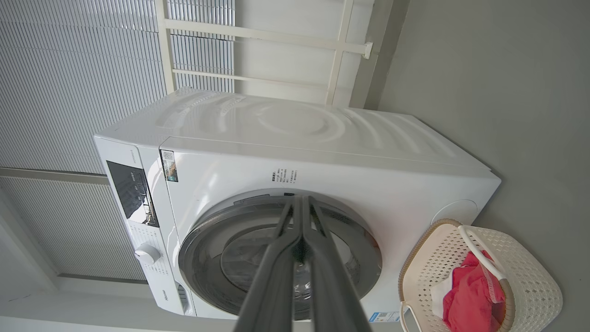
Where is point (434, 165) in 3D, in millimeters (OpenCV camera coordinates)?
(293, -42, 466)

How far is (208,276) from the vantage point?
54.9cm

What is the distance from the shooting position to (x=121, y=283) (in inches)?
87.10

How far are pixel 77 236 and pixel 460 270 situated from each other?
2.67 m

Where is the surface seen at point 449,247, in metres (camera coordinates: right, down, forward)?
(0.365, 0.146, 0.520)

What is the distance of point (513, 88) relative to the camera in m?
0.46

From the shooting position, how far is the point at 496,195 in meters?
0.48

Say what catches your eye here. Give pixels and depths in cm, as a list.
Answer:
- white washing machine [332,152]: 45.6 cm
- basket [530,277]: 34.1 cm

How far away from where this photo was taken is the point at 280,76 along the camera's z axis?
50.67 inches

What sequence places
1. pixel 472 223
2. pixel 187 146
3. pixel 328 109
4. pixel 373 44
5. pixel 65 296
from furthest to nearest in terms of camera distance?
pixel 65 296, pixel 373 44, pixel 328 109, pixel 472 223, pixel 187 146

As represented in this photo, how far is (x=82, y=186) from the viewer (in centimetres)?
164.7

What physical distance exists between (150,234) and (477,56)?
36.04 inches

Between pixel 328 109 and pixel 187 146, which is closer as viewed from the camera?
pixel 187 146

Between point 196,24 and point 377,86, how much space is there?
924 millimetres

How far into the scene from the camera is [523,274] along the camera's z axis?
0.34 m

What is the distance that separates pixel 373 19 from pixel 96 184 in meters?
2.10

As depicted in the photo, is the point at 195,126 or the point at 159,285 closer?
the point at 195,126

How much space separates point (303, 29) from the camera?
45.45 inches
